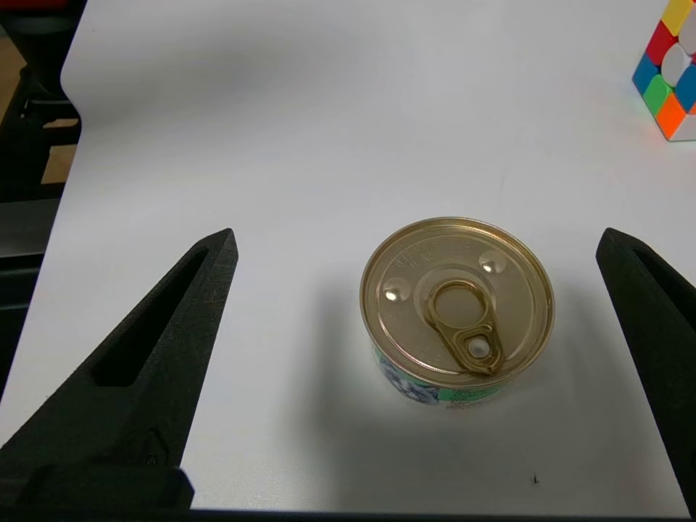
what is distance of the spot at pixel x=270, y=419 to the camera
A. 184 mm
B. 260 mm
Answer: A
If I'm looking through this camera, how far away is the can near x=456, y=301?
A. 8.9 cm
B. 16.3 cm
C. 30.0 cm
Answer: B
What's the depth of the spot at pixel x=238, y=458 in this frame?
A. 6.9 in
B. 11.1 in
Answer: A
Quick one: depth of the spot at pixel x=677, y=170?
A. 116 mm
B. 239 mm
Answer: B
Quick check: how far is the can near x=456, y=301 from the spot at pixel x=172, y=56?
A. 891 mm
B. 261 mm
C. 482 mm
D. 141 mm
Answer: B
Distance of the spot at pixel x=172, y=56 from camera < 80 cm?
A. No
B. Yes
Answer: B
